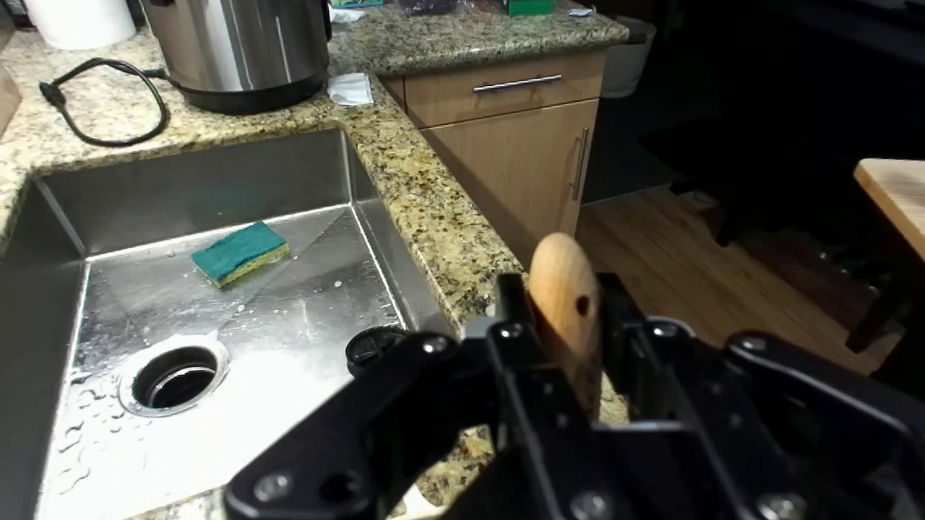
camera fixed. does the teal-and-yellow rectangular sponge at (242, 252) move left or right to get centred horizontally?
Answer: right
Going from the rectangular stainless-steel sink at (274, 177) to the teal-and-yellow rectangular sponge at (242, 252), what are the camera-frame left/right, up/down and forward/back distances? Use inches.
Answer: left 1.2 in, down 4.4 in, back 1.7 in
